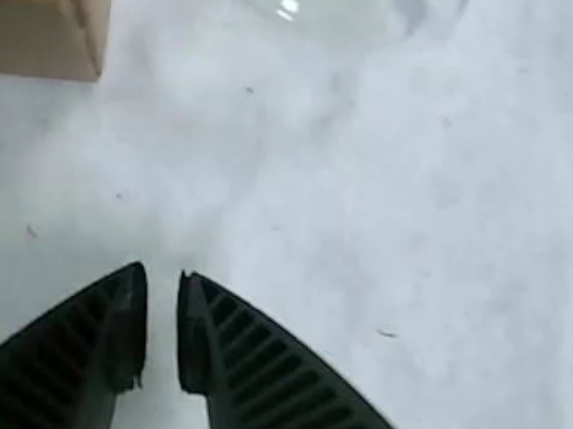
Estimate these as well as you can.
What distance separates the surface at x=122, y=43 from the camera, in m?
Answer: Approximately 0.152 metres.
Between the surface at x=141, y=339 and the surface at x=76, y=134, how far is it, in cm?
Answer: Approximately 4.6 centimetres.
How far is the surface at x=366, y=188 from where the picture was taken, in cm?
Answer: Approximately 15.9 centimetres.
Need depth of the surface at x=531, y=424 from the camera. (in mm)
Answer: Approximately 161 millimetres.
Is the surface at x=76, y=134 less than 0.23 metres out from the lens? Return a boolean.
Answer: True
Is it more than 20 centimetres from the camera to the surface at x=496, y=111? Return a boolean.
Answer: False
